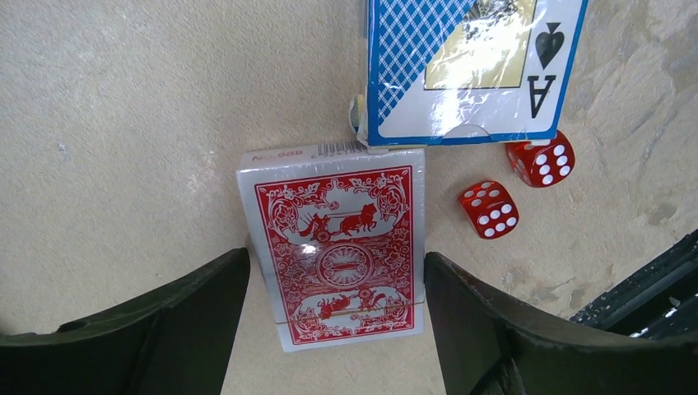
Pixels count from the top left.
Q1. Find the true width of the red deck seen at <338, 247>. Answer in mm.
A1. 64 mm.

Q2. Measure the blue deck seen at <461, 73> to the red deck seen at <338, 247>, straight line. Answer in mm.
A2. 74 mm.

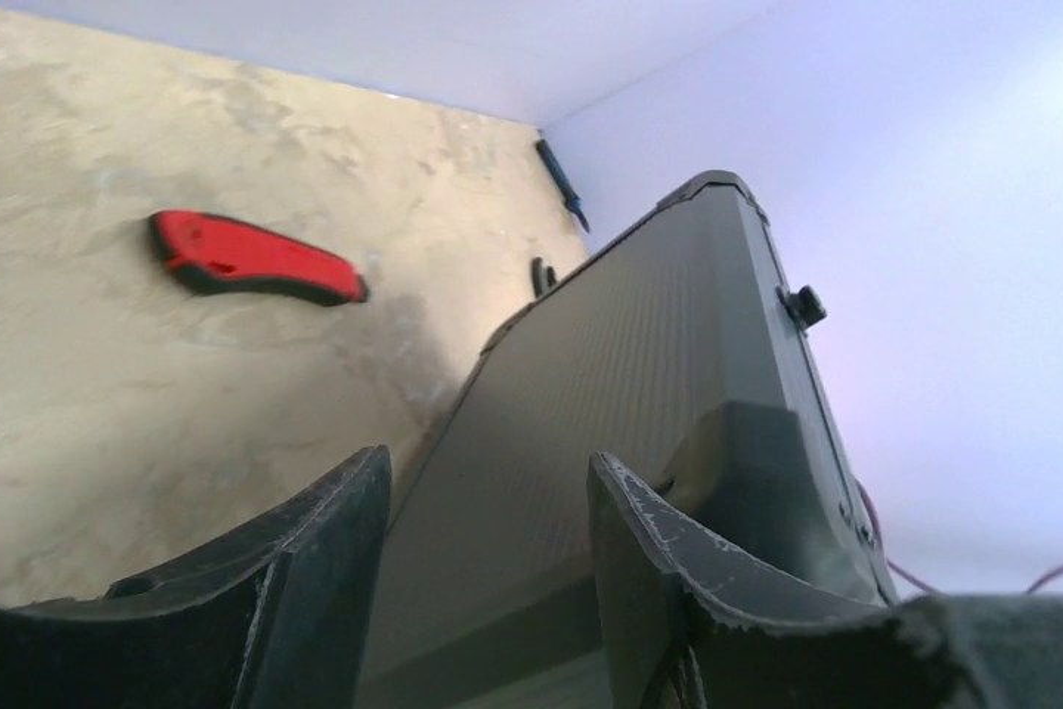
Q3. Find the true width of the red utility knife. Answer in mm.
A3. 34 mm.

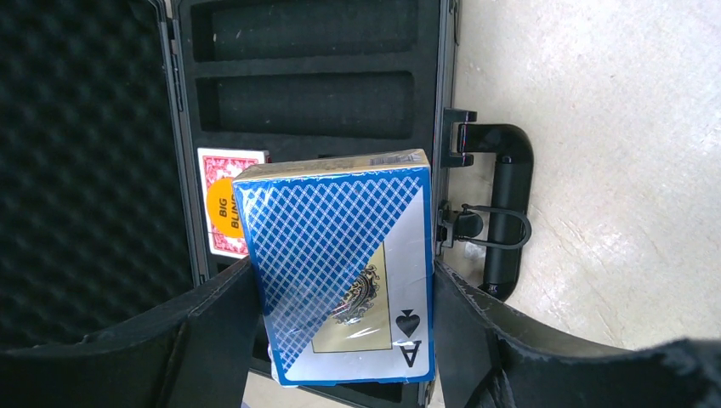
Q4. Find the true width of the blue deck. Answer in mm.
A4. 61 mm.

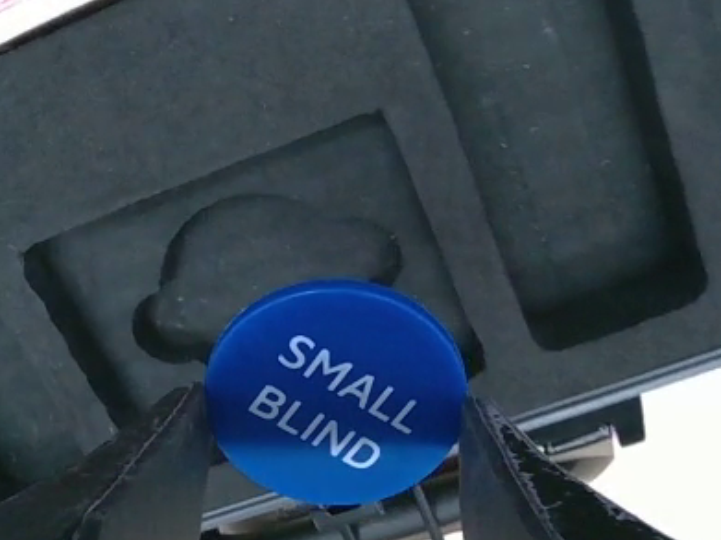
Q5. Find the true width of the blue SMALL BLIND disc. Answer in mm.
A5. 47 mm.

